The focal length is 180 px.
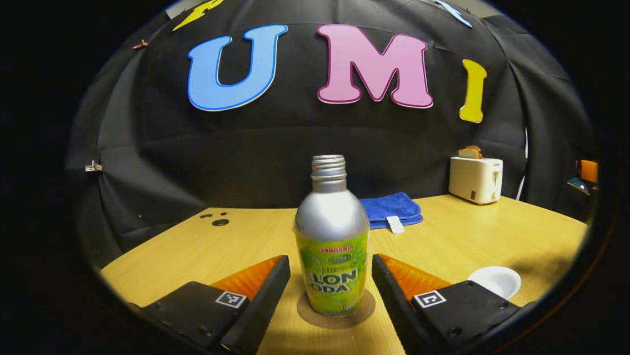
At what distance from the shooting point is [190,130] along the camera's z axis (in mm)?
428

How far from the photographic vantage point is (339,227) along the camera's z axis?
11.7 cm

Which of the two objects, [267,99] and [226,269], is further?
[267,99]

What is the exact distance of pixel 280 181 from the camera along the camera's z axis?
18.79 inches

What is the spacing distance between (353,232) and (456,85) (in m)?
0.651

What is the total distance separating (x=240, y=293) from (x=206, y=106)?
1.689ft

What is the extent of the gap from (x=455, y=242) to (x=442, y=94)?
1.596ft

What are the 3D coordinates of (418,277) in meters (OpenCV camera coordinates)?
(0.069, 0.080, 0.089)

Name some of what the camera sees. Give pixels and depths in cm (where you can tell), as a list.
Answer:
- white toaster (475,179): 35.6 cm
- tabletop (198,250): 27.3 cm
- bottle (331,245): 11.5 cm
- small white dish (498,279)
- round brown coaster (309,315)
- blue cloth (392,209): 38.4 cm

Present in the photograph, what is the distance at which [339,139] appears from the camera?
0.441 m

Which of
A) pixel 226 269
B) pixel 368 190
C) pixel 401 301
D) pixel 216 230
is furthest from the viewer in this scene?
pixel 368 190

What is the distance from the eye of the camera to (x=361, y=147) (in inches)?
17.59

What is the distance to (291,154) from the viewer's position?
1.489ft

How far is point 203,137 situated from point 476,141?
0.909 metres

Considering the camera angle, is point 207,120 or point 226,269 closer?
point 226,269

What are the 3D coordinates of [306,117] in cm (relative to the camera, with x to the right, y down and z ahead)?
(-2.2, -17.0, 42.5)

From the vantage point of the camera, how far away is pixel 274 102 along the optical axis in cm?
41.1

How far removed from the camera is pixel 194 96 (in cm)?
38.7
